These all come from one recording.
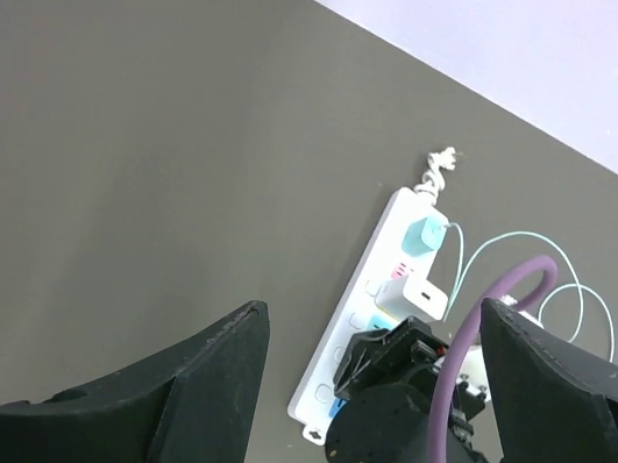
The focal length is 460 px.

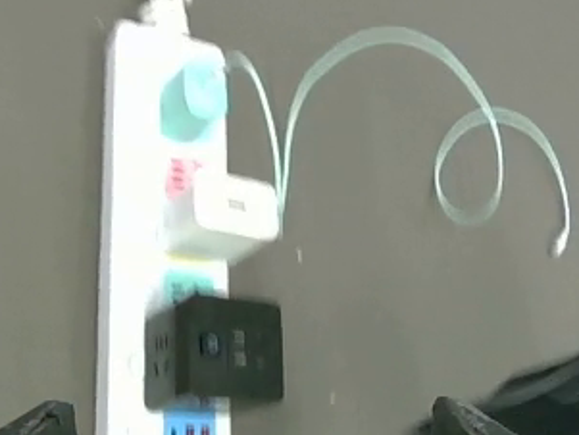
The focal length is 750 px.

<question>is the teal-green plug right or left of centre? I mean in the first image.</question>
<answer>right</answer>
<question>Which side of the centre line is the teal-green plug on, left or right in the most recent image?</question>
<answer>left</answer>
